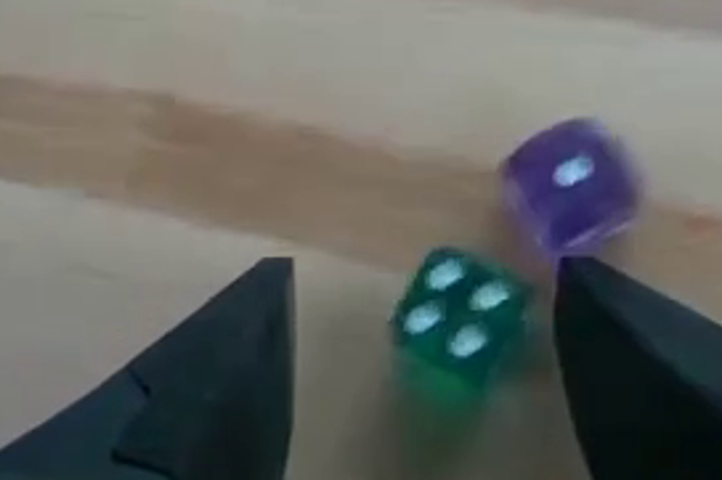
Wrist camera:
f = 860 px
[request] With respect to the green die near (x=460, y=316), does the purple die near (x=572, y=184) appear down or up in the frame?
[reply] up
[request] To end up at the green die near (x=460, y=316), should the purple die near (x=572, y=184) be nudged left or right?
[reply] left
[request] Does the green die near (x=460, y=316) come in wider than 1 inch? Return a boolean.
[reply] false
